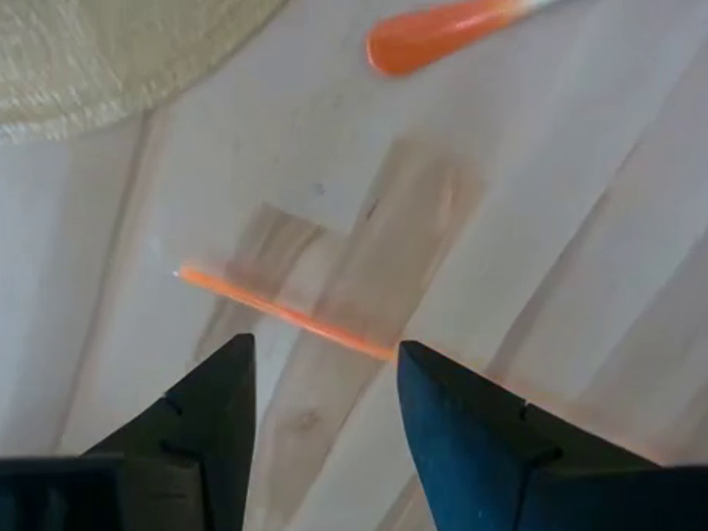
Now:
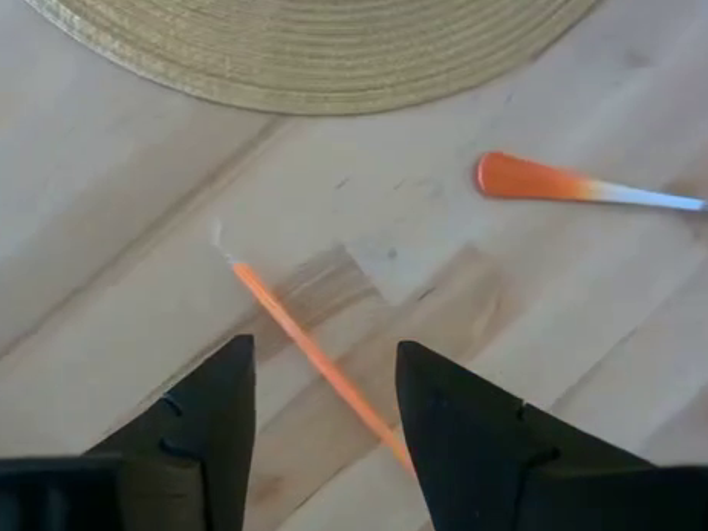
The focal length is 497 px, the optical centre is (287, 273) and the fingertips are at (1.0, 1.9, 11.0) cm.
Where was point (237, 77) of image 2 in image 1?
[88, 99]
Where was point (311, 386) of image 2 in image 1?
[301, 337]
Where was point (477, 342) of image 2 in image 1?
[447, 235]
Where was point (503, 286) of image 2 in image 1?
[456, 169]
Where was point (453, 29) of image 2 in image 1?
out of view
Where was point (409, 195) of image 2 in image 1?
[311, 116]
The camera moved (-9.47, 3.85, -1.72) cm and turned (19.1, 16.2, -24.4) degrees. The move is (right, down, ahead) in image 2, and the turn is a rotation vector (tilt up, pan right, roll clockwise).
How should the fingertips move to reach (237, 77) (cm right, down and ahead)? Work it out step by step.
Match in image 1: (88, 99)
Lens distortion: small
With the camera's turn undone = (88, 99) rotated by (-19.1, -16.2, 24.4) degrees = (-3, 157)
Shift in x = -3 - 237 = -240 px
Pixels from centre = -3 - 287 = -290 px
Depth = (focal length · move right - pixels from centre · move ahead) / shift = (497 · (-9.47) - (-290) · (-1.72)) / (-240) = (-4706.59 - 498.8) / (-240) = -5205.39 / (-240) = 21.7 cm
Right of the camera = (x - centre x) · depth / focal length = (237 - 287) · 21.7 / 497 = -2.2 cm
Down from the camera = (y - centre y) · depth / focal length = (77 - 273) · 21.7 / 497 = -8.6 cm
From the fingertips = (right, down, depth) - fingertips = (-2.2, -8.6, 21.7) - (1.0, 1.9, 11.0) = (-3.2, -10.5, 10.7) cm
If I closed now, would that point be between the fingertips? no
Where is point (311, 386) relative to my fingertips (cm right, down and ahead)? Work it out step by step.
Match in image 1: (301, 337)
Lens distortion: small
With the camera's turn undone = (301, 337) rotated by (-19.1, -16.2, 24.4) degrees = (83, 490)
Shift in x = 83 - 311 = -228 px
Pixels from centre = 83 - 287 = -204 px
Depth = (focal length · move right - pixels from centre · move ahead) / shift = (497 · (-9.47) - (-204) · (-1.72)) / (-228) = (-4706.59 - 350.88) / (-228) = -5057.47 / (-228) = 22.2 cm
Right of the camera = (x - centre x) · depth / focal length = (311 - 287) · 22.2 / 497 = 1.1 cm
Down from the camera = (y - centre y) · depth / focal length = (386 - 273) · 22.2 / 497 = 5.0 cm
From the fingertips = (right, down, depth) - fingertips = (1.1, 5.0, 22.2) - (1.0, 1.9, 11.0) = (0.1, 3.1, 11.2) cm
If I closed now, would that point be between the fingertips? no
